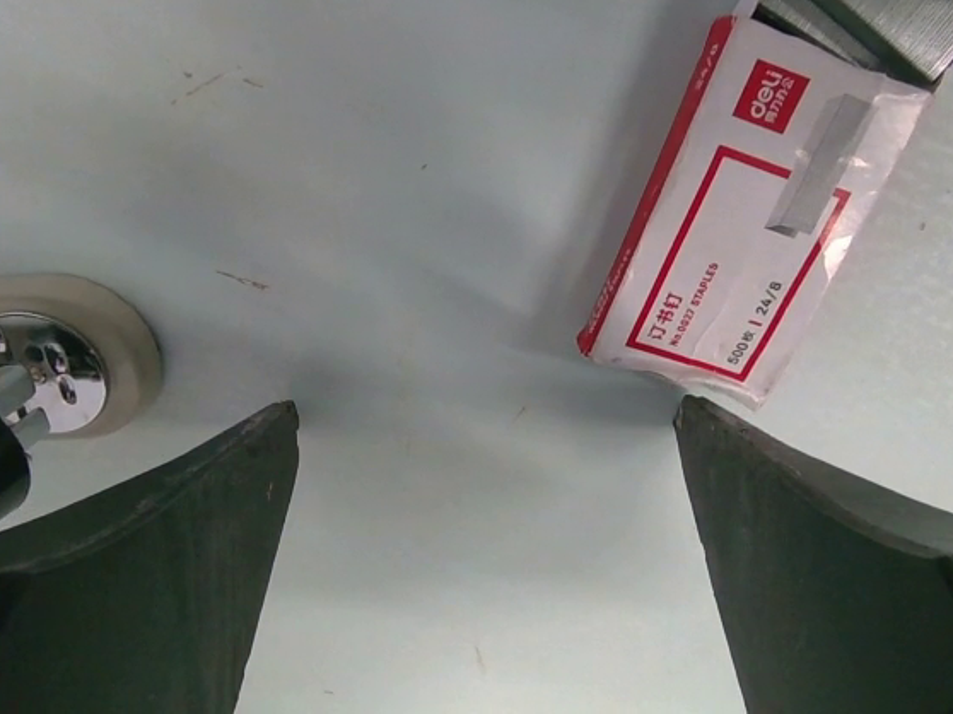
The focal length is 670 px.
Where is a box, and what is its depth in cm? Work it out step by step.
Location: (745, 236)
Opposite edges: (649, 178), (842, 261)
Span in pixels = √((842 − 649)² + (261 − 178)²) = 210 px
True span ≈ 4.0 cm
Distance from the camera = focal length × true span ÷ span in pixels = 670 × 4.0 ÷ 210 = 12.8 cm
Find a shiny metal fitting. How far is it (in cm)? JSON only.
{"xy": [38, 357], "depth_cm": 12.9}
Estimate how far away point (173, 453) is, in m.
0.155
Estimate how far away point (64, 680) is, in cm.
6.2
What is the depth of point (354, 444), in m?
0.154
